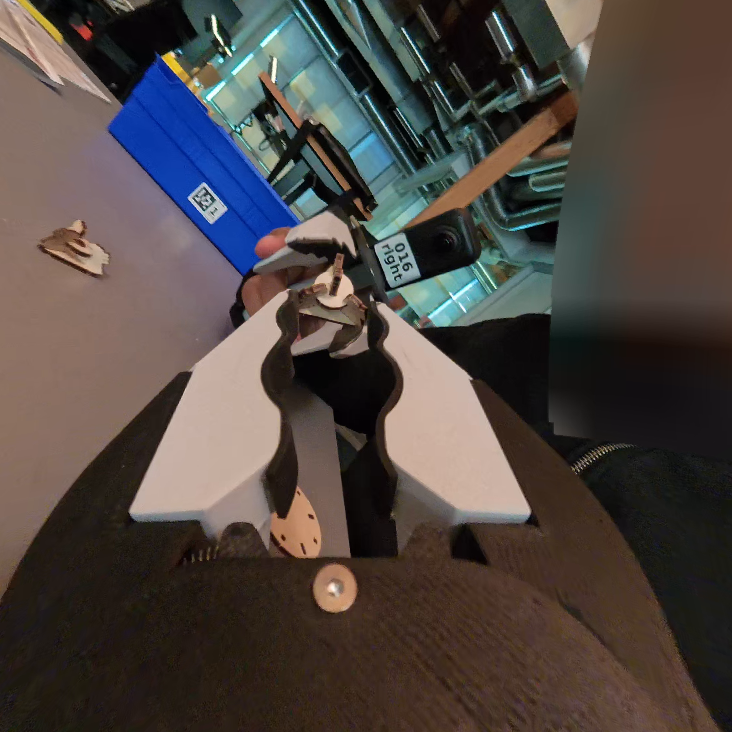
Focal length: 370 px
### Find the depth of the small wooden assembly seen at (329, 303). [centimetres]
I'd estimate 15.1 centimetres.

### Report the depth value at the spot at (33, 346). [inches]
Roughly 5.4 inches from the viewpoint.

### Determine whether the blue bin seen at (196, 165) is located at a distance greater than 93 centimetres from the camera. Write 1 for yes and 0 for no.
0

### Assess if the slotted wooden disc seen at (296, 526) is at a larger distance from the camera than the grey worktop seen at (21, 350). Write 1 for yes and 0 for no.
1

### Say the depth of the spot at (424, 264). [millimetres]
That's 295 millimetres.

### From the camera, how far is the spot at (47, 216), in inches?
Roughly 7.7 inches from the viewpoint.

